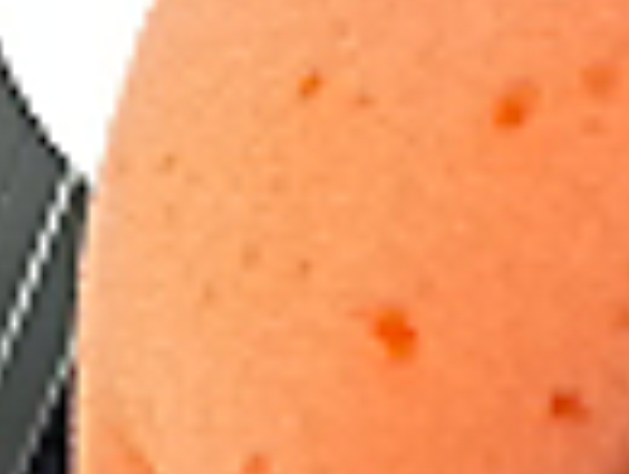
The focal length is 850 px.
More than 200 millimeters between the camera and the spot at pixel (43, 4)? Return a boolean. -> True
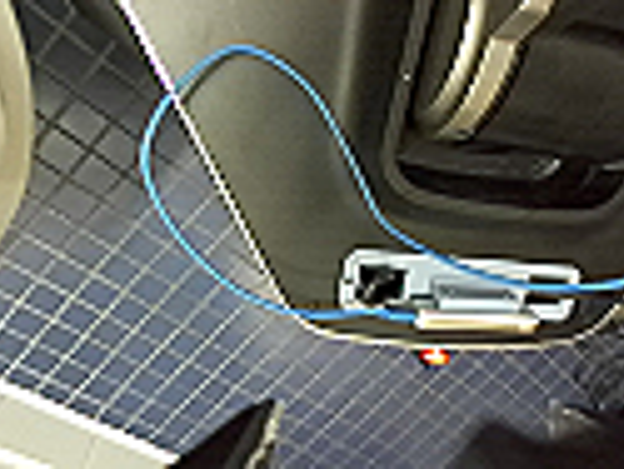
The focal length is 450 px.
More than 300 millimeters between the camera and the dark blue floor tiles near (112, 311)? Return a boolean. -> True
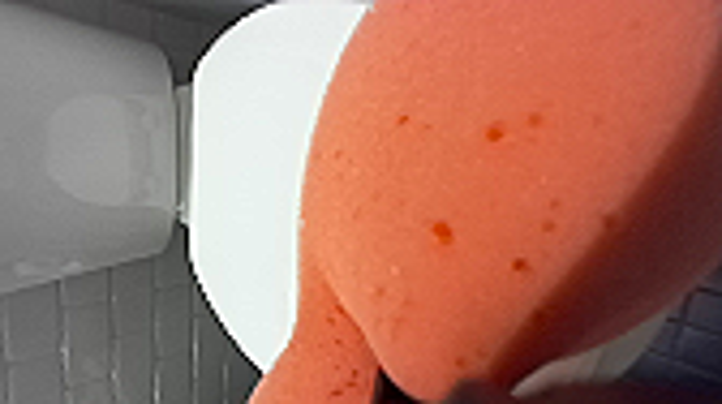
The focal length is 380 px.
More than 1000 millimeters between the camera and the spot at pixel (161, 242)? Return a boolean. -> False
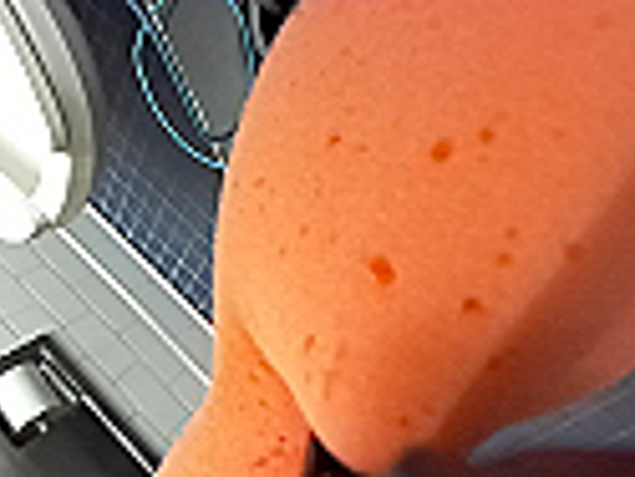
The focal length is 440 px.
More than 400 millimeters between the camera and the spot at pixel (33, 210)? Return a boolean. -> True
